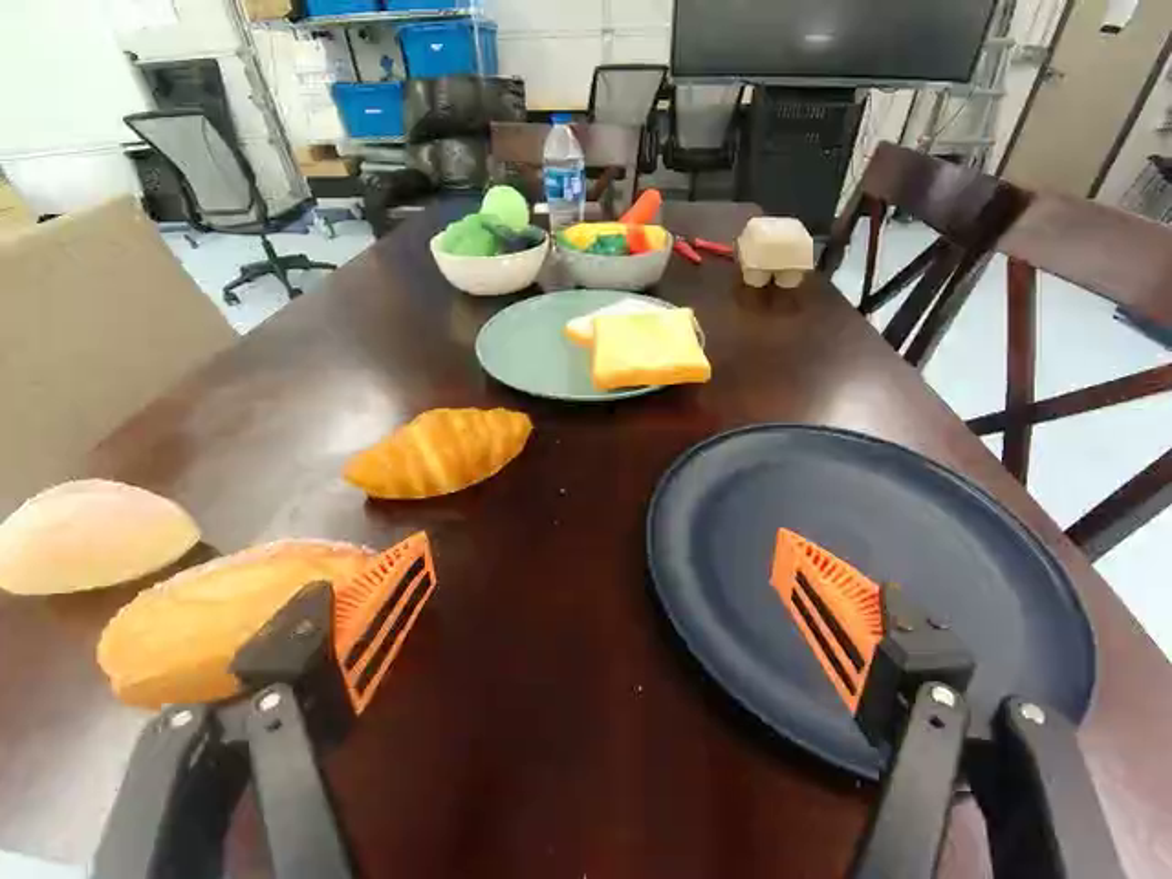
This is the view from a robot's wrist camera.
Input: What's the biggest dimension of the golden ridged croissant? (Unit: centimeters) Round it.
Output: 14
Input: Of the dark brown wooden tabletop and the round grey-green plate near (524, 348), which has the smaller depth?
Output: dark brown wooden tabletop
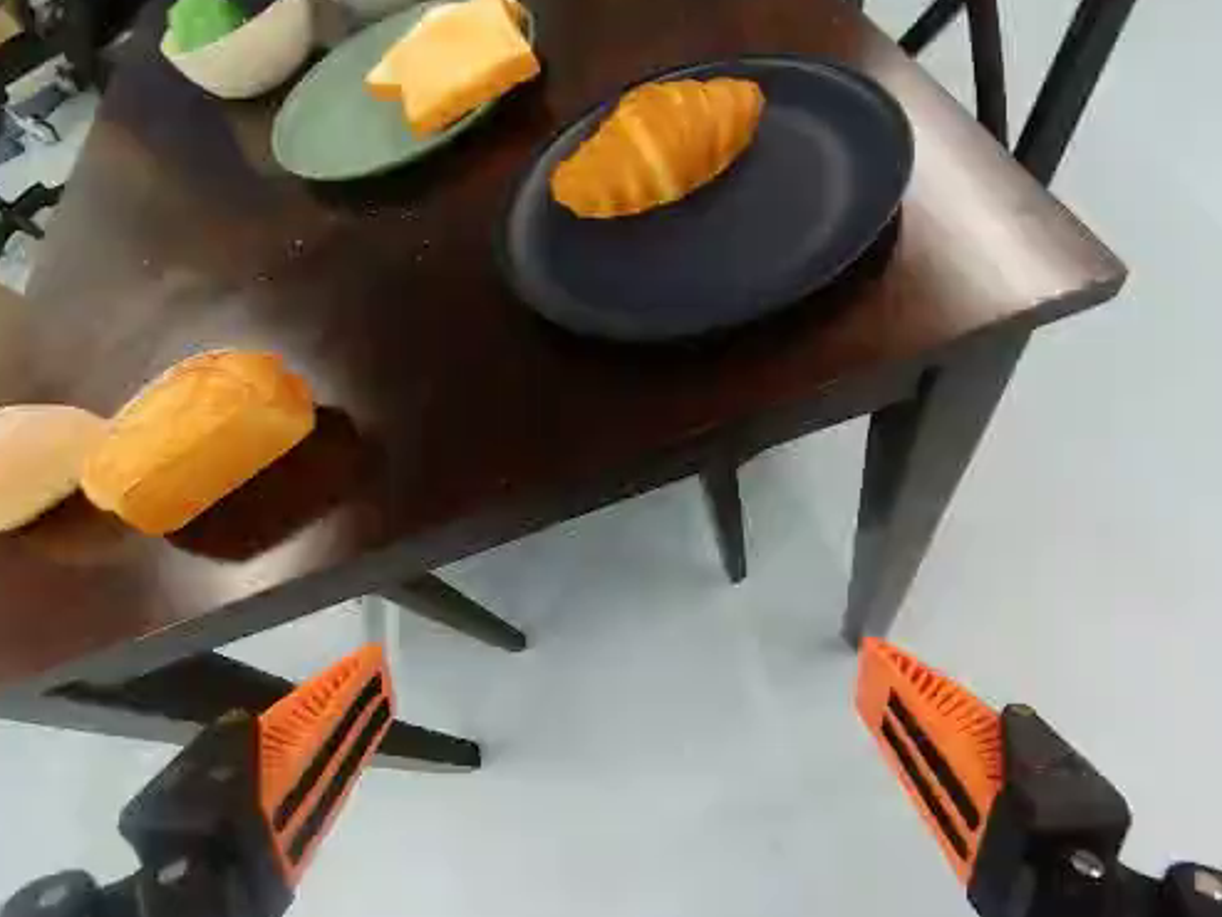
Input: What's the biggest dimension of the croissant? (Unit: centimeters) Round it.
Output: 12
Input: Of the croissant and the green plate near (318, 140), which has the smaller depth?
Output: croissant
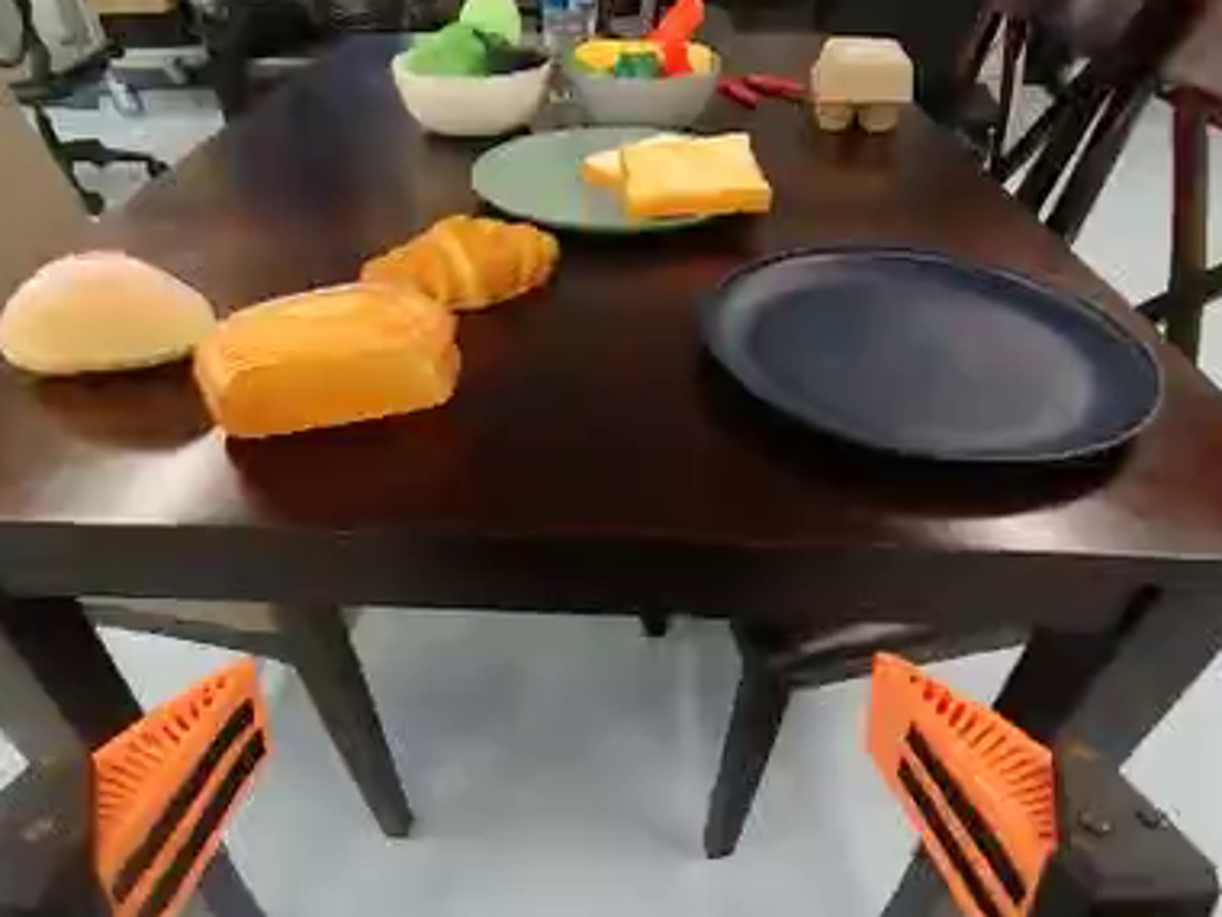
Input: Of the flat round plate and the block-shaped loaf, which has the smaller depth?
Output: block-shaped loaf
